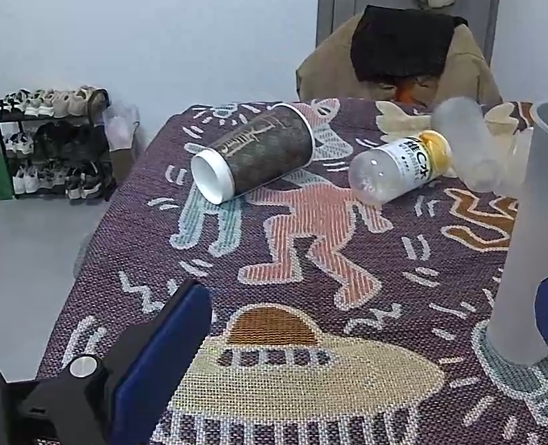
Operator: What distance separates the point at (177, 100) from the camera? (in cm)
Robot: 189.2 centimetres.
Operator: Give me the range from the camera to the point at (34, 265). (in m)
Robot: 1.531 metres.
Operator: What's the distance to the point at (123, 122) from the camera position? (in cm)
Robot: 183.4 centimetres.
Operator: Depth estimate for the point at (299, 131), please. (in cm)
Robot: 48.0 centimetres.
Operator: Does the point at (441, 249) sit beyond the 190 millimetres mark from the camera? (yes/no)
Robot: Yes.
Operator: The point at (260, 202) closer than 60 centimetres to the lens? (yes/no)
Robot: Yes.
